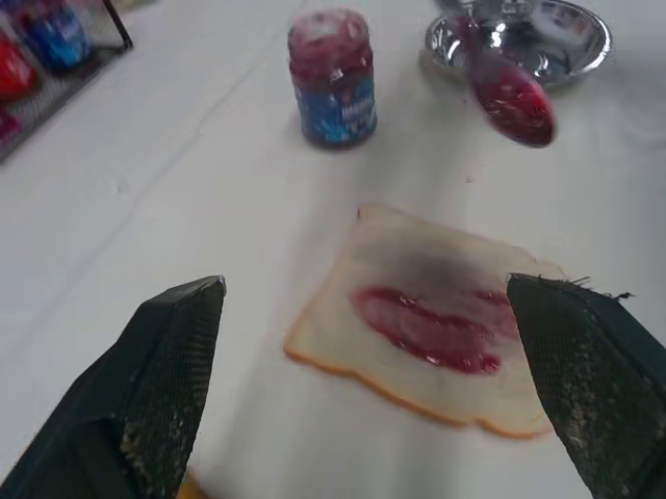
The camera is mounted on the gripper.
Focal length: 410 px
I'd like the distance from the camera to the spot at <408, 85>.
34.4 cm from the camera.

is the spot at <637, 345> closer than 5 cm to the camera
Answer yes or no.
no

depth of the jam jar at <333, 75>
Roughly 26.0 cm.

